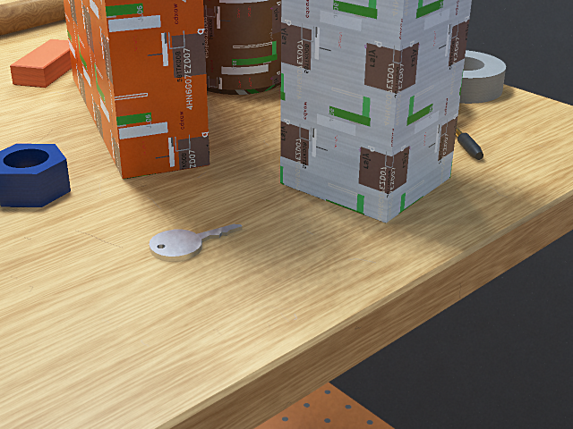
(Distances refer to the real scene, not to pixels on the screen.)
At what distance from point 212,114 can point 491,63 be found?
0.684 feet

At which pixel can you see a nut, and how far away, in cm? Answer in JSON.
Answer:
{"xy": [34, 179], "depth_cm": 44.0}

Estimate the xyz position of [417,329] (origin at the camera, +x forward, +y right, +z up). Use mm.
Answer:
(1258, 199, -175)

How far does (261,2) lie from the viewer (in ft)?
1.849

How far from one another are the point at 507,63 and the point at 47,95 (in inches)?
23.31

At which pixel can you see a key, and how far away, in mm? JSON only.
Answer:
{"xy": [184, 242], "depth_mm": 412}

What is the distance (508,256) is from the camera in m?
0.445

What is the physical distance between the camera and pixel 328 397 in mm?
1448

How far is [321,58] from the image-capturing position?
42.1 centimetres

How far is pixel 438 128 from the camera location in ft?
1.473

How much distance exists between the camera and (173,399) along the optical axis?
0.317 meters

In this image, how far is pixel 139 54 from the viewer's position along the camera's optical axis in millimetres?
447

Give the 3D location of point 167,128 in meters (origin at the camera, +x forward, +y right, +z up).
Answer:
(0.473, -0.068, 0.049)

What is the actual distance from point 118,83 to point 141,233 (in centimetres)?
8.7

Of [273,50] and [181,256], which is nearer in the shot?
[181,256]

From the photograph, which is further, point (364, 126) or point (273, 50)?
point (273, 50)

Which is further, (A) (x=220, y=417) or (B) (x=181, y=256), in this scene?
(B) (x=181, y=256)

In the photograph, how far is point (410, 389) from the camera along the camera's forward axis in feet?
4.324

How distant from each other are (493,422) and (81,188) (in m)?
0.901
